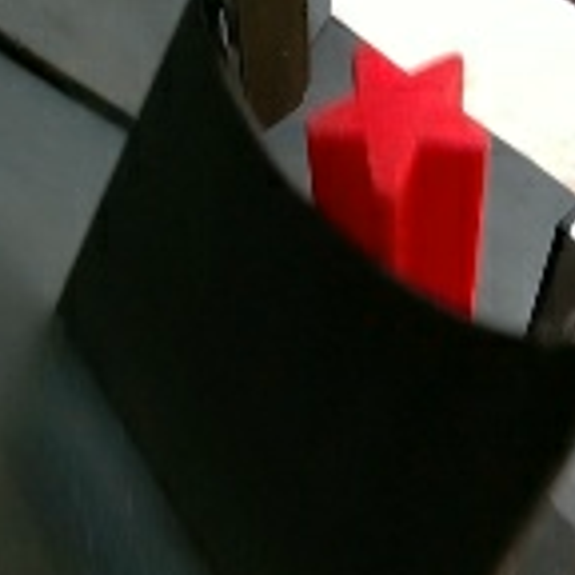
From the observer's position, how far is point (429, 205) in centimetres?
12.2

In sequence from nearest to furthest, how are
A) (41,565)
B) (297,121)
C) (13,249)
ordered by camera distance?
1. (41,565)
2. (13,249)
3. (297,121)

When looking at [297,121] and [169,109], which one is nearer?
[169,109]

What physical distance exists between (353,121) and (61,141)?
210 mm

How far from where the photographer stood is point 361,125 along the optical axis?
12.2cm

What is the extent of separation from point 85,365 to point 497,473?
103 millimetres

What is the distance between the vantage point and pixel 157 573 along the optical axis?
0.12m

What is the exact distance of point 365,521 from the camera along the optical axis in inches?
4.27

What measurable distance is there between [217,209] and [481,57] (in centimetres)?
53.5

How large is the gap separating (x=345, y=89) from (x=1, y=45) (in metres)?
0.27

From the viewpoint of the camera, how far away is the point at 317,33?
1.948 feet

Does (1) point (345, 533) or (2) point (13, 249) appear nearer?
(1) point (345, 533)

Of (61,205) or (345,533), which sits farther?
(61,205)

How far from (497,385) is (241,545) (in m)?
0.06

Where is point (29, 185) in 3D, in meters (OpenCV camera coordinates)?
(-0.088, -0.026, 0.227)

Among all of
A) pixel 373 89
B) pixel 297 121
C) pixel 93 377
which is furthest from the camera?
pixel 297 121

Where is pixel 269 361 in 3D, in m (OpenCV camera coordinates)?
(-0.003, 0.011, 0.127)

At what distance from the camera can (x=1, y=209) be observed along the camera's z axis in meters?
0.20

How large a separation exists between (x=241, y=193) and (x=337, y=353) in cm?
3.7

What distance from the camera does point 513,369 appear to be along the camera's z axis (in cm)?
9.6

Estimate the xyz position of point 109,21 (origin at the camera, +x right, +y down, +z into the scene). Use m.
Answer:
(-0.106, -0.119, 0.398)

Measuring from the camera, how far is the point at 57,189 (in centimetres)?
24.4

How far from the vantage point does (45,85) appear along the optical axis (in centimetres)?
36.3
